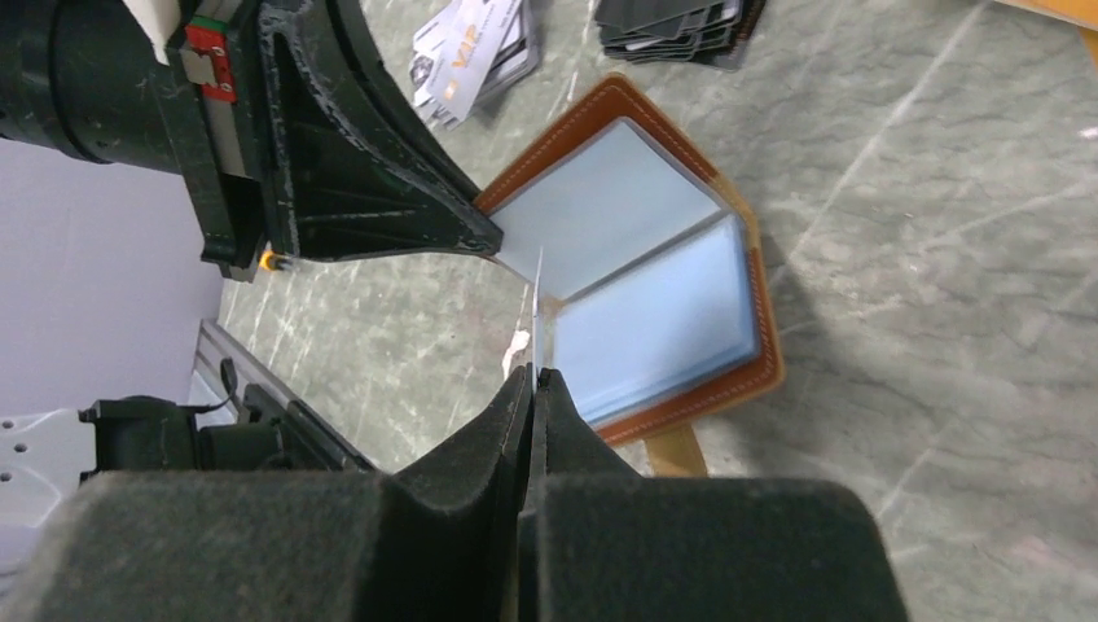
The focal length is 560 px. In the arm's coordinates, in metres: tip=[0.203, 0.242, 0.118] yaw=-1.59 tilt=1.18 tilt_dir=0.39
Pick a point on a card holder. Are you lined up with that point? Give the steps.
Card holder: at (611, 204)
Spot straight below the gripper: (673, 381)
Error right in the image: about -0.022 m
Error up in the image: about 0.068 m
Image right, in the arm's axes = (cos(yaw), sin(yaw)) = (cos(-1.59), sin(-1.59)) = (-0.019, -1.000)
Image up, in the arm's axes = (-sin(yaw), cos(yaw)) = (1.000, -0.019)
Move = error right * image right + error up * image up = -0.022 * (-0.019, -1.000) + 0.068 * (1.000, -0.019) = (0.068, 0.021) m
Target = tip + move = (0.203, 0.242) + (0.068, 0.021) = (0.271, 0.263) m
Length of the move = sqrt(0.068^2 + 0.021^2) = 0.071 m
Lined up (within 0.02 m)? 0.071 >= 0.02, so no
